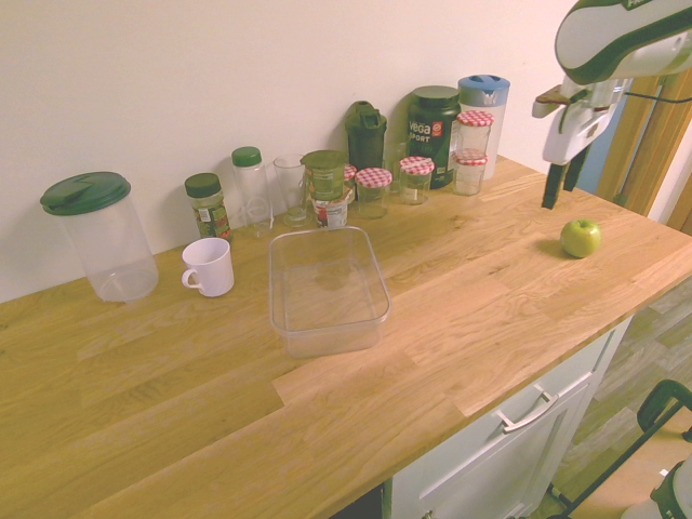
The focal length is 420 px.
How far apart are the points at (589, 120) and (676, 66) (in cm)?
13.4
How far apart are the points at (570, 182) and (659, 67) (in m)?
0.28
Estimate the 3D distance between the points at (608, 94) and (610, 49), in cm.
16.3
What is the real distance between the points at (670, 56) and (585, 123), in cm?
14.1
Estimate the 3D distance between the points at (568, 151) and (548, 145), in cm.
2.8
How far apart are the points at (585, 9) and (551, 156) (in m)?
0.20
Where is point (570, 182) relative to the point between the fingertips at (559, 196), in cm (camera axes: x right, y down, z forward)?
2.7, -2.7, 1.6
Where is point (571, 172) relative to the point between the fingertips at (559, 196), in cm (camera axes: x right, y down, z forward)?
2.5, -4.3, 0.7
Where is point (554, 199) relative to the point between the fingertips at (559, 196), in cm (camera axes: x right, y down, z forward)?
-3.0, 1.2, -4.2
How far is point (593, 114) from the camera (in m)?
0.62
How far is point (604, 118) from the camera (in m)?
0.69
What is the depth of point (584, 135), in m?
0.63
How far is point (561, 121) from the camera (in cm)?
59.1
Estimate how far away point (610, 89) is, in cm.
59.4
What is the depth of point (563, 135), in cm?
60.1
